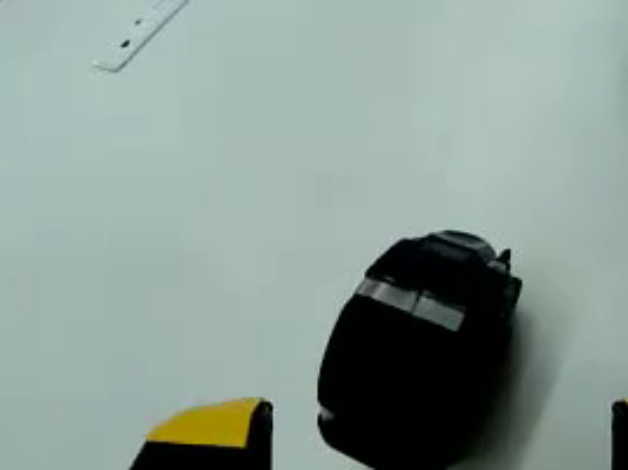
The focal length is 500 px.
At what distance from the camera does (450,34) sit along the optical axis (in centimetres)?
30.8

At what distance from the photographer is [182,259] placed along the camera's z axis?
282 mm

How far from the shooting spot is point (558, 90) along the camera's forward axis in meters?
0.257

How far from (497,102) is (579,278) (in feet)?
0.391

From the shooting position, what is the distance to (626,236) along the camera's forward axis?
202 mm

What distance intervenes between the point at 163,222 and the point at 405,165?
0.499 feet

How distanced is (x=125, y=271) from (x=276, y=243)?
0.102 m

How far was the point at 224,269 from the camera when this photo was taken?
0.883ft

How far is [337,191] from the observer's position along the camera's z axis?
27.0cm

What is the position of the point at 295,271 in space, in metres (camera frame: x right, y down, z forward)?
(-0.010, 0.018, 0.254)

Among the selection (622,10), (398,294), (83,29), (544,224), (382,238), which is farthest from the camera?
(83,29)

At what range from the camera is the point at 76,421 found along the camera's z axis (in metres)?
0.253

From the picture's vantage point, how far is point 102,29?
47.8 cm

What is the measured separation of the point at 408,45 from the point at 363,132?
8.0 cm

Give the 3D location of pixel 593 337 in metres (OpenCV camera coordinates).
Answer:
(0.118, 0.048, 0.188)

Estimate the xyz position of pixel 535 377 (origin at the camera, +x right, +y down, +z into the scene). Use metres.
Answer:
(0.090, 0.063, 0.190)

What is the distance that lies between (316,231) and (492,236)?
9.1cm

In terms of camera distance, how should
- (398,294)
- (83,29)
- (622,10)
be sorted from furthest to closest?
(83,29), (622,10), (398,294)

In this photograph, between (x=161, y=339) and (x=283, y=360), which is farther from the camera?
(x=161, y=339)

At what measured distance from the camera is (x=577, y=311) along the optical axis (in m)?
0.196

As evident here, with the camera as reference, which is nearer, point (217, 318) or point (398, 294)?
point (398, 294)

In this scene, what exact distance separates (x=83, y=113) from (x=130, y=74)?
5.5cm
